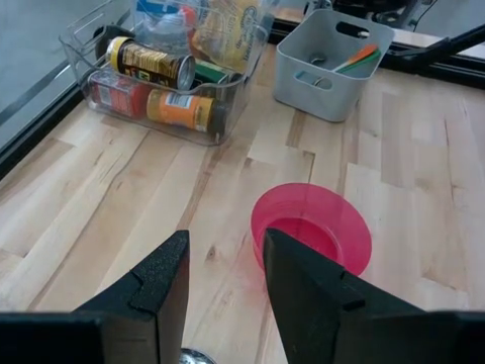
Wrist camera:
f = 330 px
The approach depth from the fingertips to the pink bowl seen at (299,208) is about 24 cm.
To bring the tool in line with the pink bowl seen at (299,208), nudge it right.
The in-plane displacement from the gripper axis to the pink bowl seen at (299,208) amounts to 10 cm to the right and 10 cm down.
